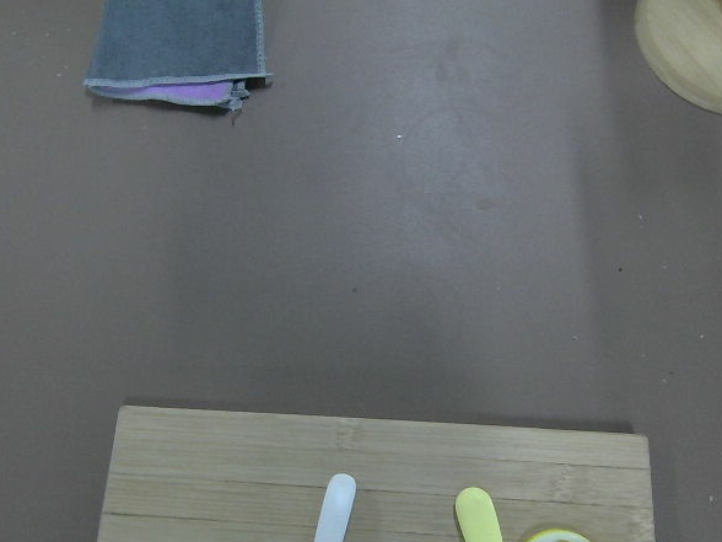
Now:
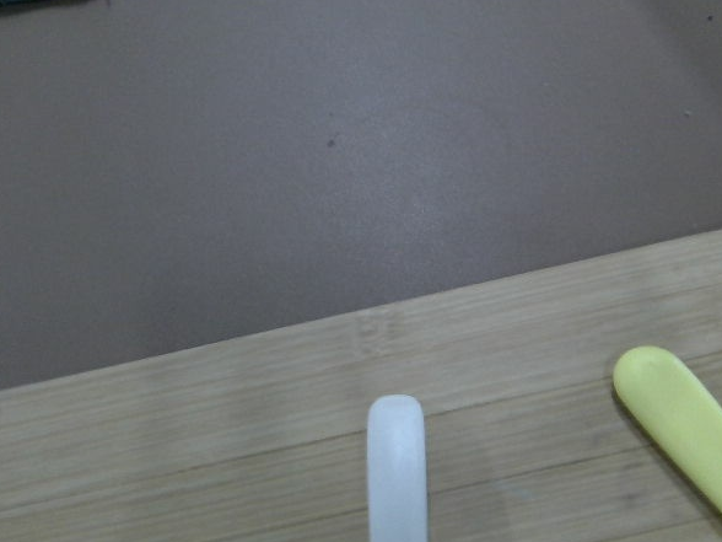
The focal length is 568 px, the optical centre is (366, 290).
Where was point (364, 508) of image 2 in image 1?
[313, 527]
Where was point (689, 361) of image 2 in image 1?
[498, 500]
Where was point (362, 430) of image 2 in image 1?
[324, 487]
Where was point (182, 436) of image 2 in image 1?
[231, 462]
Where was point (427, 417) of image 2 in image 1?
[358, 490]
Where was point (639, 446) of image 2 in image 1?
[456, 535]
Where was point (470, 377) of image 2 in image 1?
[387, 475]
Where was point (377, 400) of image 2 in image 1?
[336, 474]
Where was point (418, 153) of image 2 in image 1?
[405, 314]
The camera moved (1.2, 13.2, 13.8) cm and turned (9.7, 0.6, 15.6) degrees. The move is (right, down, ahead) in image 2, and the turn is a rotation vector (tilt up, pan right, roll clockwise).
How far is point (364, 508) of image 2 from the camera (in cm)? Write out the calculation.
Same point in image 1: (313, 527)
Lens distortion: small
Without the rotation = (313, 527) rotated by (-9.7, -0.6, -15.6) degrees = (388, 656)
Parallax in y = 656 - 508 = 148 px
Pixels from centre = 656 - 290 = 366 px
Depth = (focal length * move down - pixels from centre * move ahead) / parallax = (568 * 13.2 - 366 * 13.8) / 148 = (7497.6 - 5050.8) / 148 = 2446.8 / 148 = 16.5 cm
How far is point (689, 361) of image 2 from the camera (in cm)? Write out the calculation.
Same point in image 1: (498, 500)
Lens distortion: small
Without the rotation = (498, 500) rotated by (-9.7, -0.6, -15.6) degrees = (570, 568)
Parallax in y = 568 - 361 = 207 px
Pixels from centre = 568 - 290 = 278 px
Depth = (focal length * move down - pixels from centre * move ahead) / parallax = (568 * 13.2 - 278 * 13.8) / 207 = (7497.6 - 3836.4) / 207 = 3661.2 / 207 = 17.7 cm
